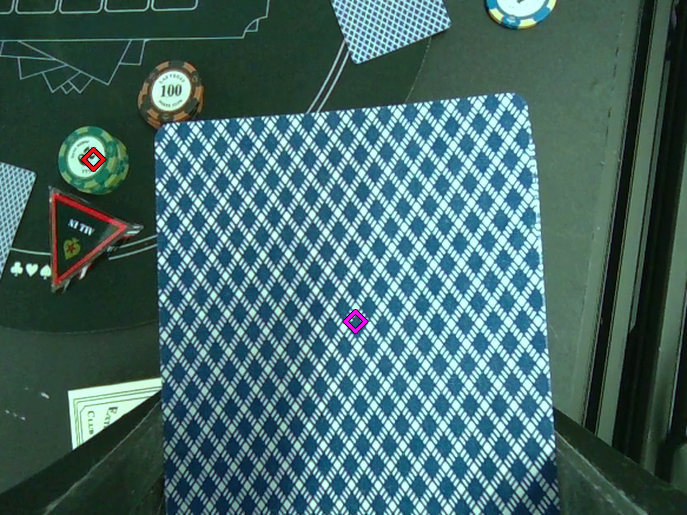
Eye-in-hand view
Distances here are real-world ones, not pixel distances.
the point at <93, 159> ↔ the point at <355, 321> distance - 27 centimeters
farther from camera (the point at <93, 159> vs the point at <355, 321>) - the point at <93, 159>
